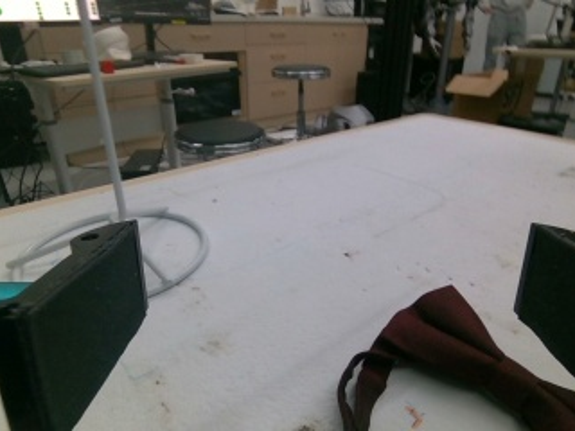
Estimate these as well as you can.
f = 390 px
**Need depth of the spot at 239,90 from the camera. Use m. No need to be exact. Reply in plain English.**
The image puts the spot at 239,90 at a depth of 2.9 m.

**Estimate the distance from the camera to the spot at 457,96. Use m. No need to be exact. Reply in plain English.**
In camera coordinates, the spot at 457,96 has a depth of 2.3 m.

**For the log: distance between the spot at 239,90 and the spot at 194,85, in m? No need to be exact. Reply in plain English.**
The spot at 239,90 and the spot at 194,85 sit about 0.4 m from each other.

